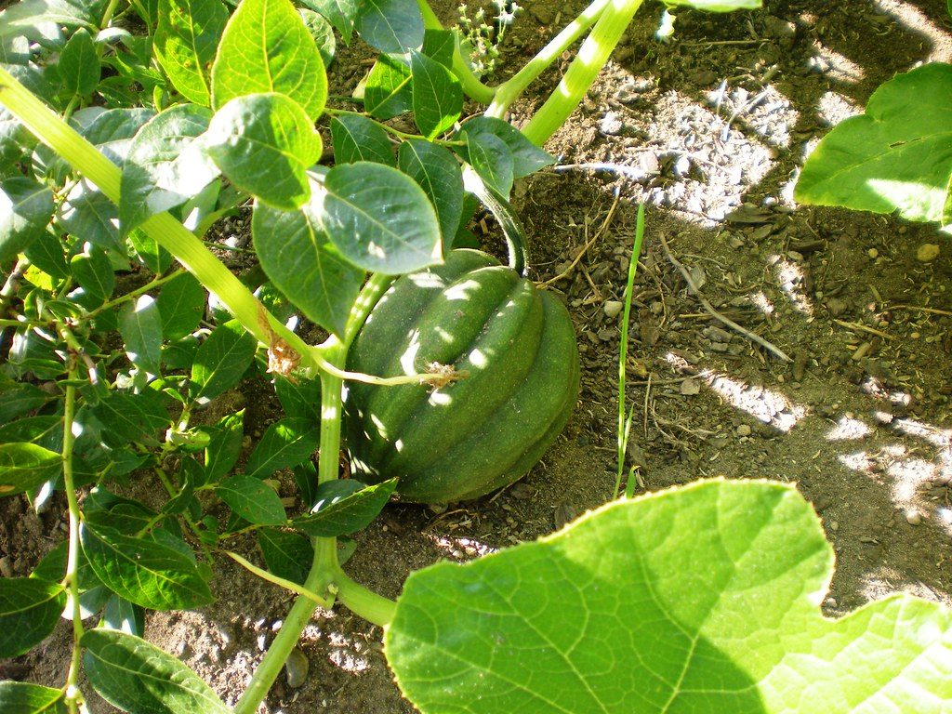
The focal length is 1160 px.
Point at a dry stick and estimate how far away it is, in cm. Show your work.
Position in the image: (715, 310)
Edge pixels: (658, 236), (792, 361)
Apparent span = sqrt((792 - 658)^2 + (361 - 236)^2) = 183 px
True span ≈ 10.9 cm
Distance = focal length * true span / apparent span = 1160 * 10.9 / 183 = 69.1 cm
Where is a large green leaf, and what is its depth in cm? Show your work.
Position in the image: (307, 263)
Edge pixels: (265, 204), (345, 322)
Apparent span = sqrt((345 - 265)^2 + (322 - 204)^2) = 143 px
True span ≈ 5.4 cm
Distance = focal length * true span / apparent span = 1160 * 5.4 / 143 = 43.8 cm
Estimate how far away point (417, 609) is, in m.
0.42
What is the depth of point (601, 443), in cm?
68.8
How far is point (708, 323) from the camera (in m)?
0.70
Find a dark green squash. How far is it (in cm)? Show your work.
Position in the image: (467, 407)
Edge pixels: (398, 491), (527, 280)
Apparent span = sqrt((527 - 398)^2 + (491 - 280)^2) = 247 px
True span ≈ 13.1 cm
Distance = focal length * true span / apparent span = 1160 * 13.1 / 247 = 61.5 cm
